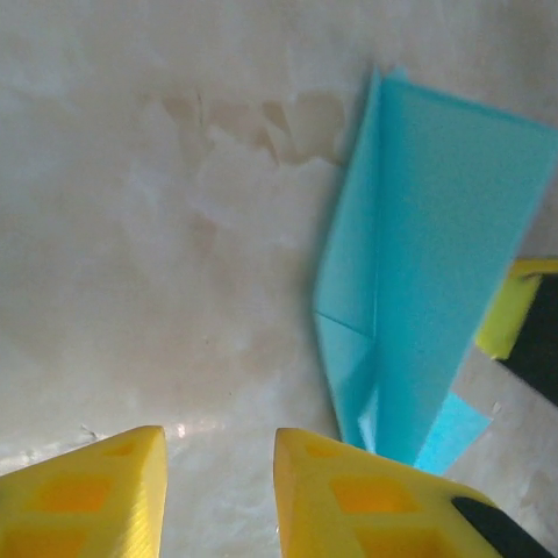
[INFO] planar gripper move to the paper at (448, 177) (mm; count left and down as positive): -81, -35
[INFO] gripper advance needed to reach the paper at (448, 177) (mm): 93
